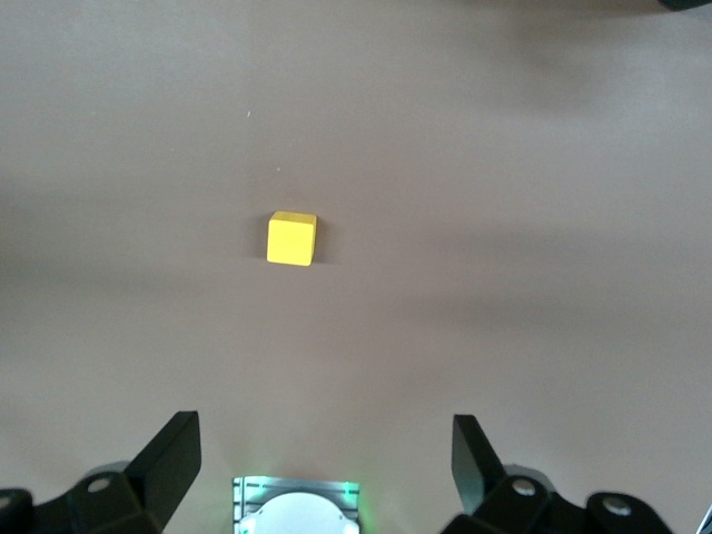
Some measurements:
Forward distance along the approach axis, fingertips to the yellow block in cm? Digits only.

32.4

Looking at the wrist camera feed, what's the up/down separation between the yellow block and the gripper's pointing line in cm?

up 6.5

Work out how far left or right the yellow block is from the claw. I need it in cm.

left 5.9

